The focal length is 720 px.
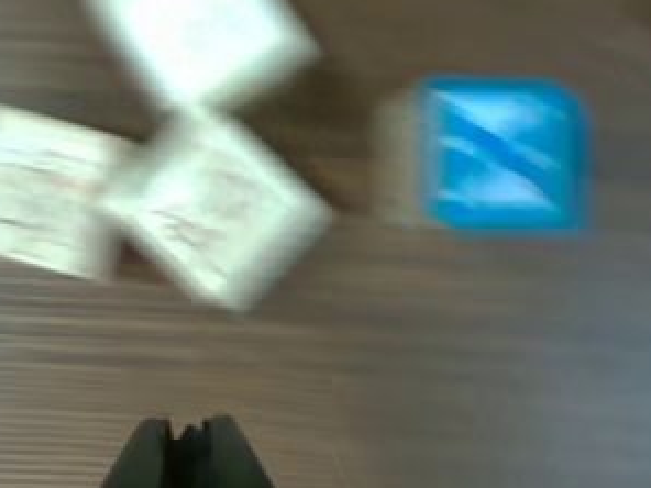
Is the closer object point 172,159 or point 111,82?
point 172,159

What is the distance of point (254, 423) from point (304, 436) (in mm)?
13

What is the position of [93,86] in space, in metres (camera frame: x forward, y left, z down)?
(0.165, 0.056, -0.038)

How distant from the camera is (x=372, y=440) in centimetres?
18.1

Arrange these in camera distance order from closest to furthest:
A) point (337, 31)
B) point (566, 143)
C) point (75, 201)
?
point (75, 201) → point (566, 143) → point (337, 31)

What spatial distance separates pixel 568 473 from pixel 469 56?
4.17 inches

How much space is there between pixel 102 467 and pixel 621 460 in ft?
0.42

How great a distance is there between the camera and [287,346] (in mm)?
176

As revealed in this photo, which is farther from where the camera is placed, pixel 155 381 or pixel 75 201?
pixel 155 381

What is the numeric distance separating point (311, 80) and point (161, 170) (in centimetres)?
5.4

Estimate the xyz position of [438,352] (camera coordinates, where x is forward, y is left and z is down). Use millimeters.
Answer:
(184, -26, 26)

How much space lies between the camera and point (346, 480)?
18.0 cm

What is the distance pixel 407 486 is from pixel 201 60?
113mm

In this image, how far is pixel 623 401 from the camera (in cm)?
19.4

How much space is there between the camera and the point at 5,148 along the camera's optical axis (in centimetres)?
13.2

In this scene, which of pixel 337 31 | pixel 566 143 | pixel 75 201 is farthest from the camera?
pixel 337 31

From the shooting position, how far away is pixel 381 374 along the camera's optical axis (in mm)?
181

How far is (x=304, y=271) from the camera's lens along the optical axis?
177 millimetres

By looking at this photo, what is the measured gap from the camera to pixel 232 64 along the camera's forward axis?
14.5 cm

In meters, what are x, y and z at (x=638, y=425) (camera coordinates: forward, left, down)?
(0.195, -0.075, 0.044)

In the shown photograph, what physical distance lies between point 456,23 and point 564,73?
0.03 metres

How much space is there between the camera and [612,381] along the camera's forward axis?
193mm

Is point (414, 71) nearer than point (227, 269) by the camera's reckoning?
No
